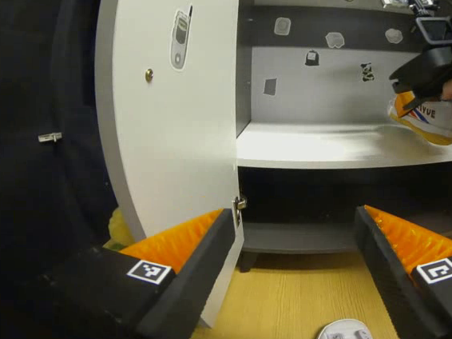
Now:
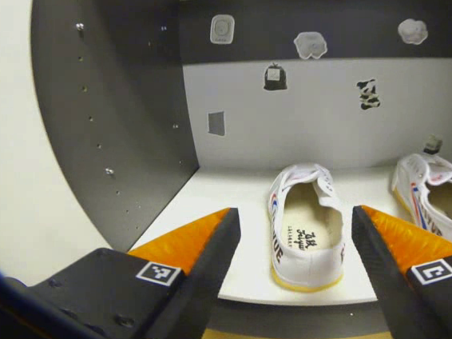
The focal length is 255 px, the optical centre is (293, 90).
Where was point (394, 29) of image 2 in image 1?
[383, 34]
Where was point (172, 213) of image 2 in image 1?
[245, 135]
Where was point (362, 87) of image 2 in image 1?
[363, 67]
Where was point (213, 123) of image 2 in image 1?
[268, 86]
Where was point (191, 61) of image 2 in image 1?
[258, 44]
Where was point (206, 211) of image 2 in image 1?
[268, 135]
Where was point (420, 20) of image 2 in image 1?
[398, 29]
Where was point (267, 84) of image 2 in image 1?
[307, 62]
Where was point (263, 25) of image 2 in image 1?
[308, 26]
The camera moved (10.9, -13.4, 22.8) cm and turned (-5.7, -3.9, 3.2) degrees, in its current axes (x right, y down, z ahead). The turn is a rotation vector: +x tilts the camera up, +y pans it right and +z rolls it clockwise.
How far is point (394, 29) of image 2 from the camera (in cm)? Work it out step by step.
In image 1: (383, 34)
Lens distortion: too large to triangulate
Depth by eye ≈ 35.8 cm
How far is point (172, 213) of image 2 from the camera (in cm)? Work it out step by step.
In image 1: (245, 135)
Lens distortion: too large to triangulate
Depth by eye ≈ 28.5 cm
